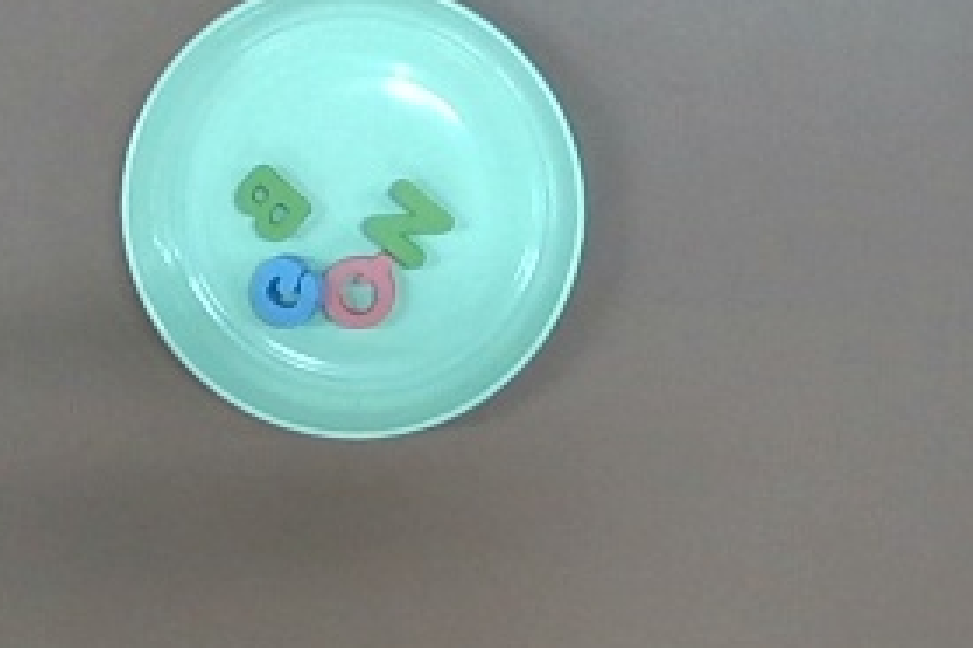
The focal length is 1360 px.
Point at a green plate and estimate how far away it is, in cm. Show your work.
Pixel: (351, 183)
Edge pixels: (124, 206), (582, 206)
Size in the image = 582 − 124 = 458 px
Real size ≈ 19.7 cm
Depth = focal length × real size ÷ size in the image = 1360 × 19.7 ÷ 458 = 58.5 cm
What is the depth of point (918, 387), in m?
0.608
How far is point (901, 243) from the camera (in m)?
0.599
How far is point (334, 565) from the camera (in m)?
0.628
